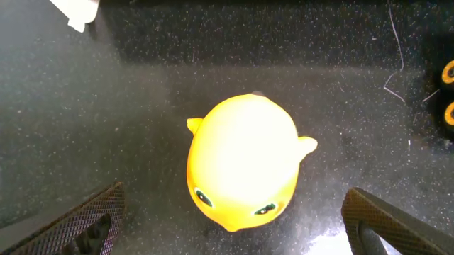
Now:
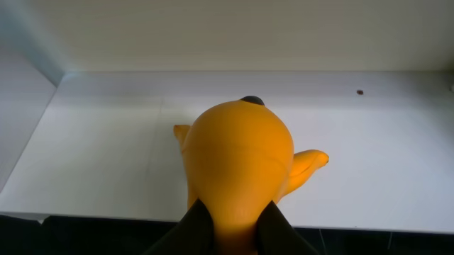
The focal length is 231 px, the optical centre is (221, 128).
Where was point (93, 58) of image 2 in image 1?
out of view
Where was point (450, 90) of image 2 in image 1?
out of view
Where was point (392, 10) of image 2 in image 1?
out of view
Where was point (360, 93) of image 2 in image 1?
out of view
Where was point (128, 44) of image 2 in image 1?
out of view
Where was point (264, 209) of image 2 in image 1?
on the gripper
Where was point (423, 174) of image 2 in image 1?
out of view
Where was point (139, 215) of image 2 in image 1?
out of view
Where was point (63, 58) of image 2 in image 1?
out of view
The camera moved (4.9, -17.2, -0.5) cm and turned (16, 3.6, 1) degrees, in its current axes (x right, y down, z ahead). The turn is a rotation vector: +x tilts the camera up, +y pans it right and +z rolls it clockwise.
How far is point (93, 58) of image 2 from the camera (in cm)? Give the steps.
Same point in image 1: out of view, so can't triangulate
Depth ≈ 31.4 cm
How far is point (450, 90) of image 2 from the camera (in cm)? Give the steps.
Same point in image 1: out of view, so can't triangulate
Depth ≈ 28.4 cm
